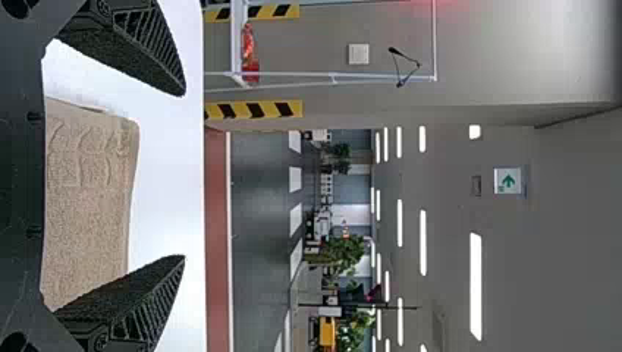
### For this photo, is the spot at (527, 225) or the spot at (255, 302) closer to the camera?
the spot at (527, 225)

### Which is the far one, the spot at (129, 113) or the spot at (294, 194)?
the spot at (294, 194)

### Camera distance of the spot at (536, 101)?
6.2 ft

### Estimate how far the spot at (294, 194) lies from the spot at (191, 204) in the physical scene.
22.4 ft

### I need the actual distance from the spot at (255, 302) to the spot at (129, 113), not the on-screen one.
13.6 ft

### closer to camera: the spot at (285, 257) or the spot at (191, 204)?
the spot at (191, 204)

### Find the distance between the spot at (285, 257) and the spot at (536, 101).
16.3 ft

